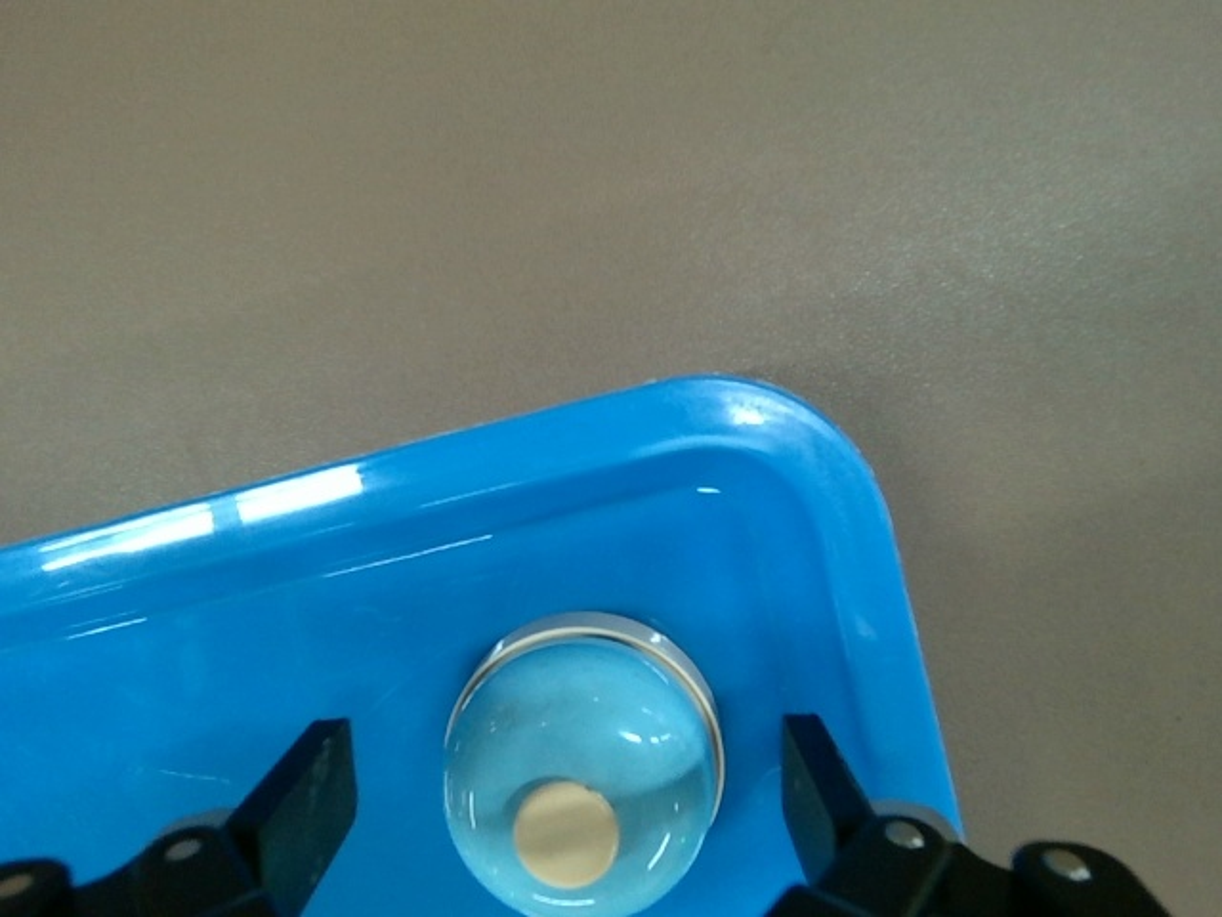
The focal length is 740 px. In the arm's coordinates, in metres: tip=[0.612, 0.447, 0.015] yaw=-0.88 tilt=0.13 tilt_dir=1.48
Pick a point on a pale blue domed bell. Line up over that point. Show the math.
Pale blue domed bell: at (583, 749)
Where the gripper would land: (566, 730)
Offset right in the picture: about 0.007 m
Offset up in the picture: about 0.003 m
Picture right, in the arm's axes = (cos(yaw), sin(yaw)) = (cos(-0.88), sin(-0.88)) = (0.637, -0.771)
Picture up, in the arm's axes = (-sin(yaw), cos(yaw)) = (0.771, 0.637)
Move = offset right * picture right + offset up * picture up = 0.007 * (0.637, -0.771) + 0.003 * (0.771, 0.637) = (0.007, -0.003) m
New position = tip + move = (0.612, 0.447) + (0.007, -0.003) = (0.619, 0.444) m
Distance to move = sqrt(0.007^2 + (-0.003)^2) = 0.008 m
Already lined up (within 0.02 m)? 0.008 < 0.02, so yes
